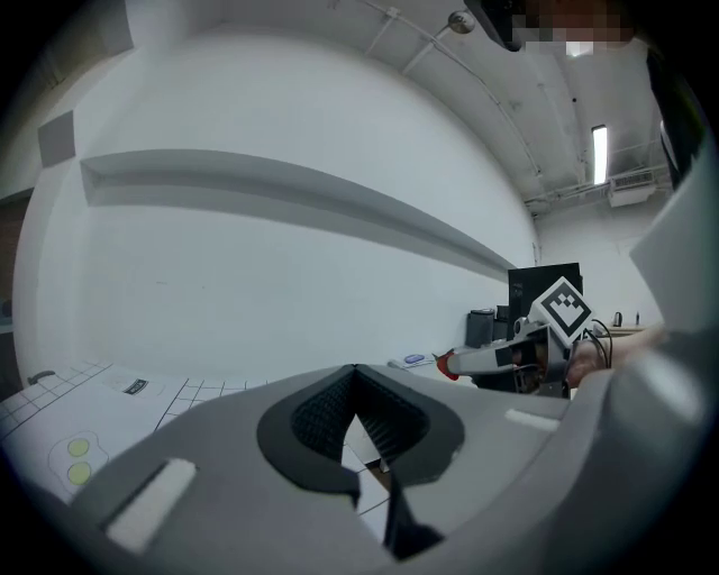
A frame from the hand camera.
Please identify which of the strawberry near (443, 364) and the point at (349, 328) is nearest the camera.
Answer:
the strawberry near (443, 364)
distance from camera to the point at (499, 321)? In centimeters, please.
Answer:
101.8 centimeters
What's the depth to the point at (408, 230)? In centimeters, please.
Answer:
90.4 centimeters
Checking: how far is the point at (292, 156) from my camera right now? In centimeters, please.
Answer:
47.9 centimeters
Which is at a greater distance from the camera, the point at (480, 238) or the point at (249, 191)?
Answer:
the point at (480, 238)
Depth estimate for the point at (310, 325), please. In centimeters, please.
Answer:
63.9 centimeters
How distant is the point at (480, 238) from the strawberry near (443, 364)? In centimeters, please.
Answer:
120.5 centimeters
